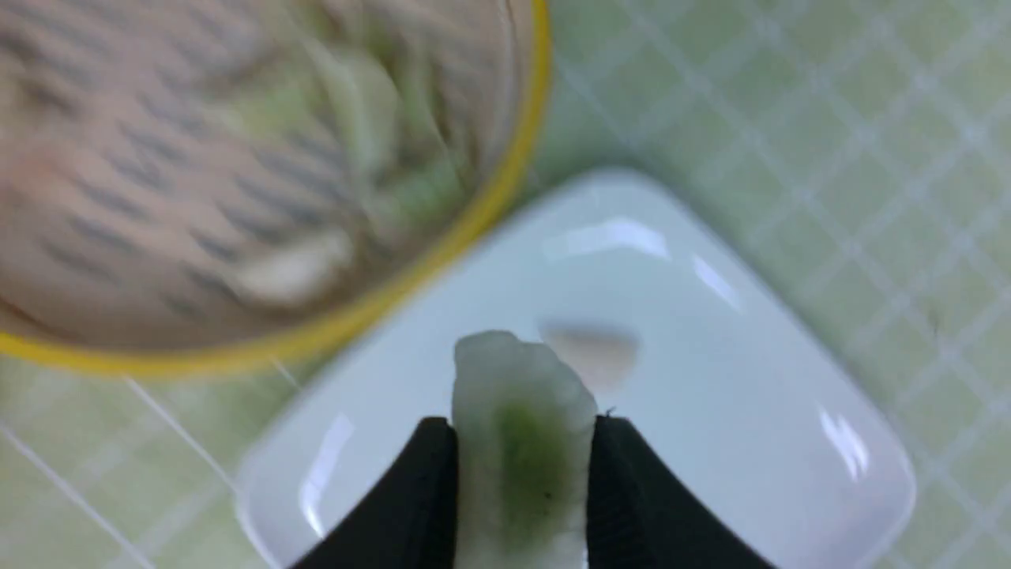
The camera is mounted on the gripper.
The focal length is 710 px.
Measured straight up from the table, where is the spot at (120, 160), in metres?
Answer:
0.025 m
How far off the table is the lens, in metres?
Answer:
0.329 m
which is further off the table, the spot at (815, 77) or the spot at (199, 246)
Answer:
The spot at (199, 246)
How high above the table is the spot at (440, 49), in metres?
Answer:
0.030 m
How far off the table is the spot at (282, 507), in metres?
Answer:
0.016 m
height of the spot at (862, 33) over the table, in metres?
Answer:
0.000 m
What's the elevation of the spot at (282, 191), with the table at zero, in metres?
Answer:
0.025 m
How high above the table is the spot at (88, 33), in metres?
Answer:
0.021 m
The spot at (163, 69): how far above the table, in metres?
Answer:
0.023 m
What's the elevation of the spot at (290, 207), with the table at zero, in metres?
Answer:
0.026 m
